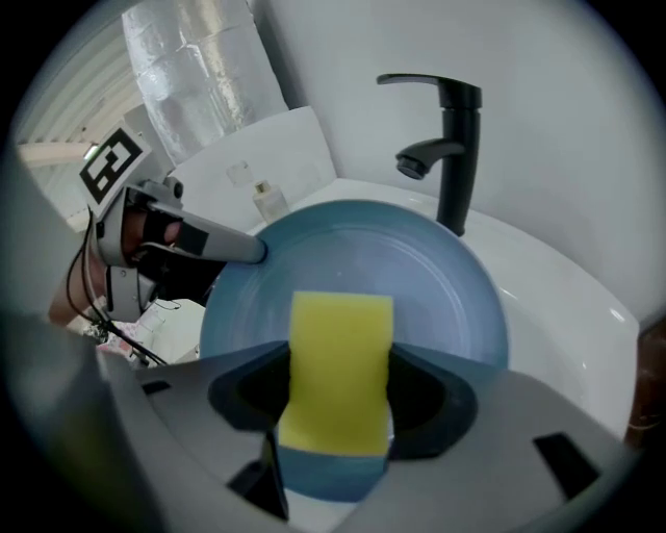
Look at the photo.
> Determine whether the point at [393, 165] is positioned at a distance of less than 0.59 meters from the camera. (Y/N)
Y
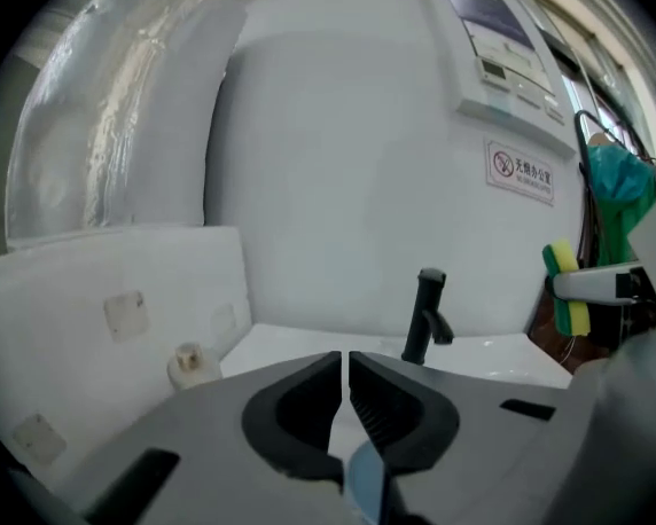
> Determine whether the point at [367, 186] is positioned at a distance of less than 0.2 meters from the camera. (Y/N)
N
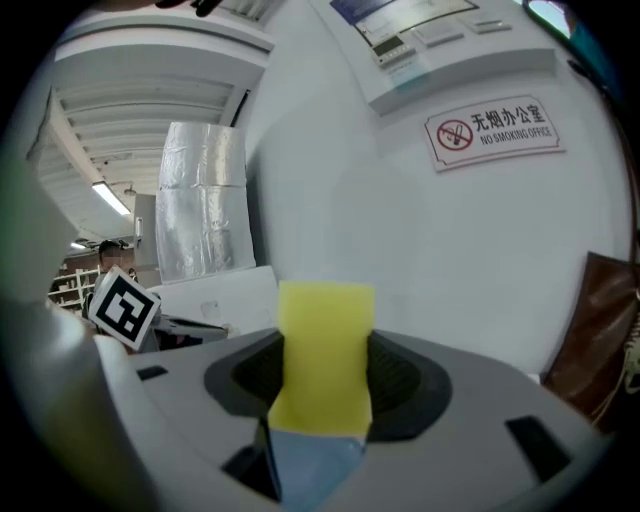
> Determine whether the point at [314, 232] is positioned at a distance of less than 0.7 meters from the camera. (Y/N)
Y
